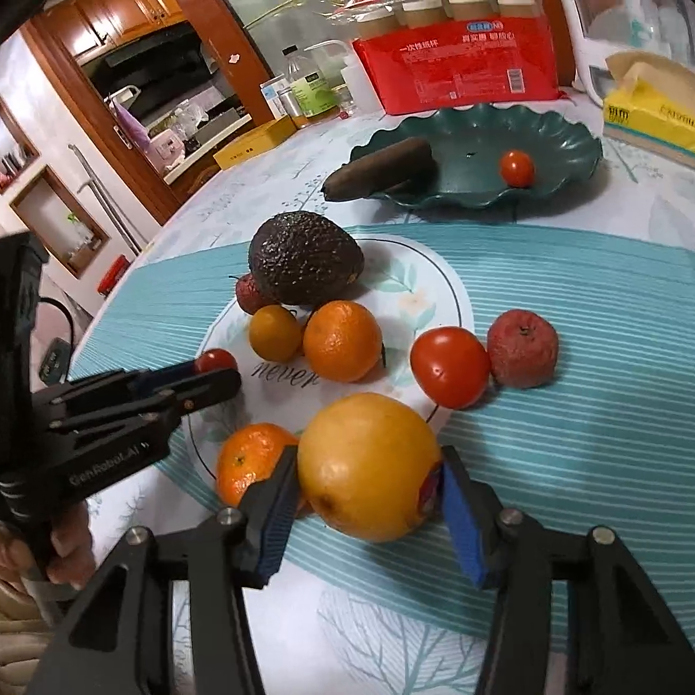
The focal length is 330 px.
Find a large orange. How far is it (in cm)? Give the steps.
Position in the image: (342, 339)
Edges: (336, 381), (348, 301)
Apparent size = √((348 − 336)² + (381 − 301)²) = 81 px
True size ≈ 3.8 cm
Distance from the camera = focal length × true size / apparent size = 330 × 3.8 / 81 = 15.5 cm
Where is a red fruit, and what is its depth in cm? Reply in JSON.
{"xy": [520, 339], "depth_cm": 11.9}
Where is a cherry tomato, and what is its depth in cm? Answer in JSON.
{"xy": [515, 165], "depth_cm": 18.7}
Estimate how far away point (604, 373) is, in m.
0.12
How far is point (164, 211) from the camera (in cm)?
107.8
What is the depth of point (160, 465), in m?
0.19
